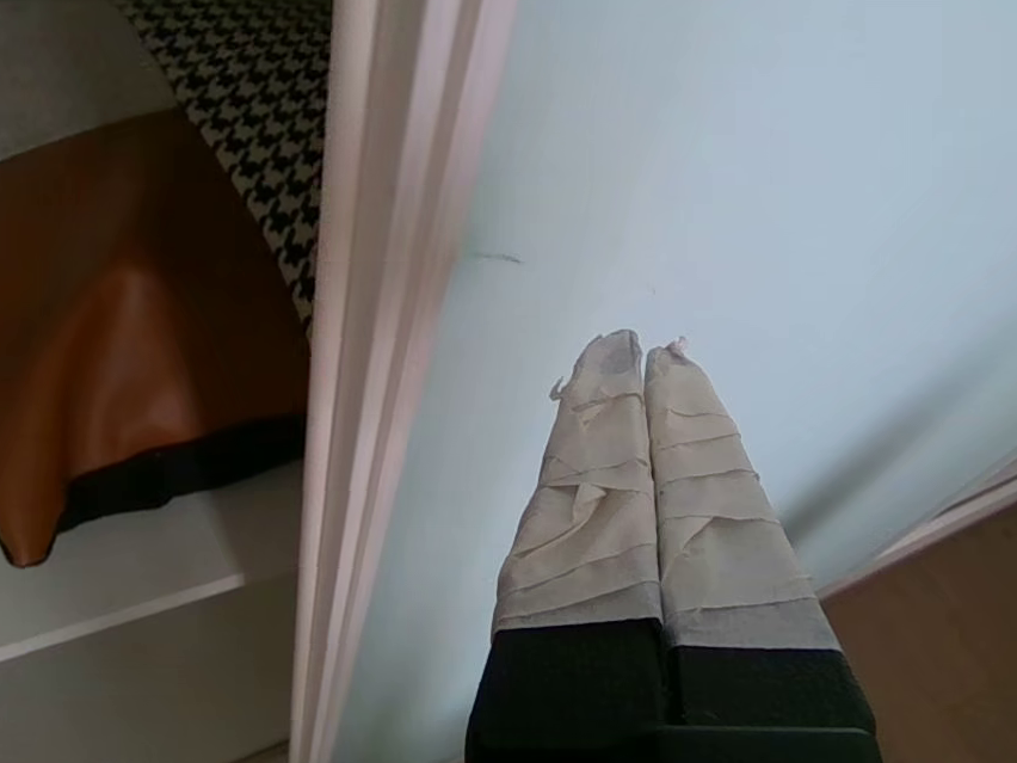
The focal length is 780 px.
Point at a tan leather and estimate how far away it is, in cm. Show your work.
Pixel: (90, 294)
Endpoints: (2, 162), (160, 446)
Size in pixels = sqrt((160 - 2)^2 + (446 - 162)^2) = 325 px
Physical size ≈ 19.1 cm
Distance = focal length * physical size / size in pixels = 780 * 19.1 / 325 = 45.8 cm
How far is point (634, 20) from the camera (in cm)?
15.4
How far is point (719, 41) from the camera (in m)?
0.165
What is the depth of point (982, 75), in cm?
22.5
